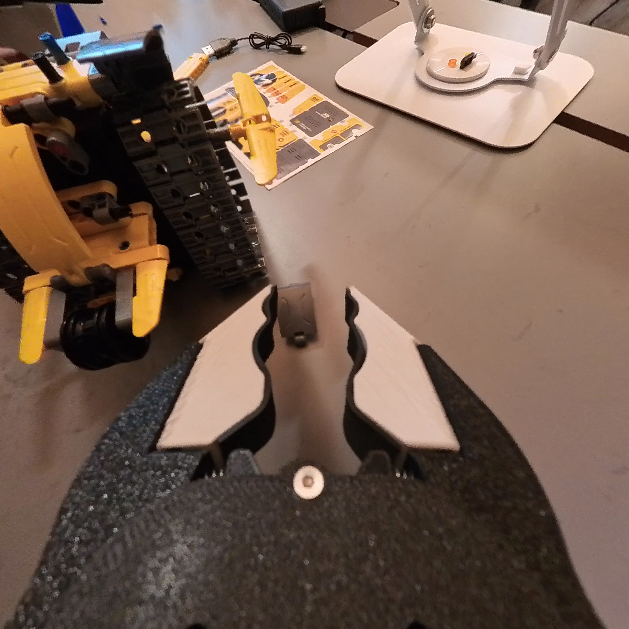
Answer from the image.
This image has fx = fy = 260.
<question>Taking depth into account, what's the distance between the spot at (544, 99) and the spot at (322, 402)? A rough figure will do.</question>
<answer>Approx. 0.35 m</answer>
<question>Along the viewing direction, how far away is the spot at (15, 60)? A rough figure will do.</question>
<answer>Approx. 0.20 m</answer>
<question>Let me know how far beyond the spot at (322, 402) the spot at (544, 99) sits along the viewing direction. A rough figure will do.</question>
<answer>Approx. 0.09 m</answer>
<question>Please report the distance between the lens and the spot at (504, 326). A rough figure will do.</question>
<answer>Approx. 0.17 m</answer>
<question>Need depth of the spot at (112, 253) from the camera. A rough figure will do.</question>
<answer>Approx. 0.13 m</answer>
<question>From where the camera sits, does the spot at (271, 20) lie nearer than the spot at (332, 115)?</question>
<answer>No</answer>
